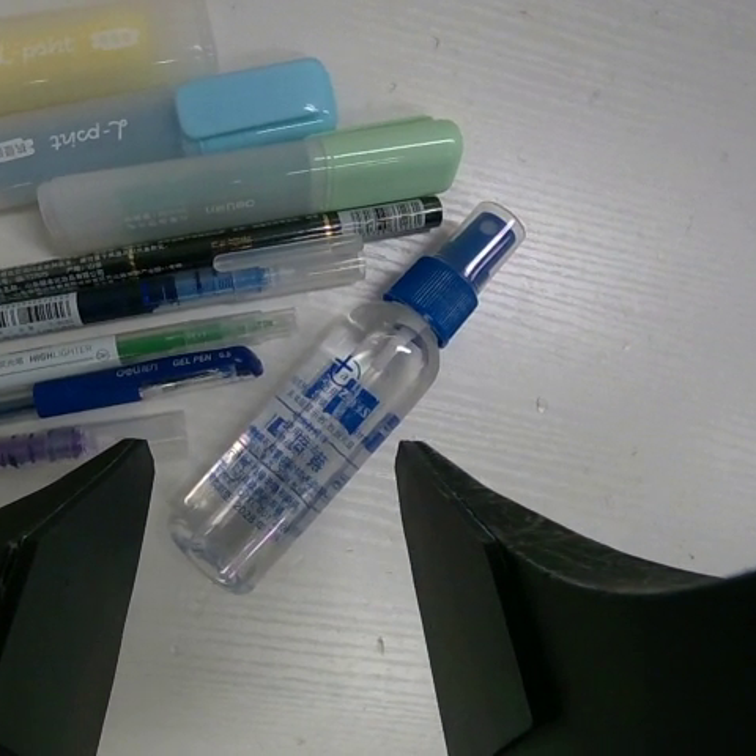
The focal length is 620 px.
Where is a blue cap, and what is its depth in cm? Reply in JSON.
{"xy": [276, 103], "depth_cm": 16.7}
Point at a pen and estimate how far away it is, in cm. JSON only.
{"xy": [320, 263], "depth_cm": 18.4}
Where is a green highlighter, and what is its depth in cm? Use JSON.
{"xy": [5, 374], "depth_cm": 17.3}
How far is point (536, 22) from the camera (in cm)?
19.3
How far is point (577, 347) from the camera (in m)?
0.202
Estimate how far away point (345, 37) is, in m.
0.186
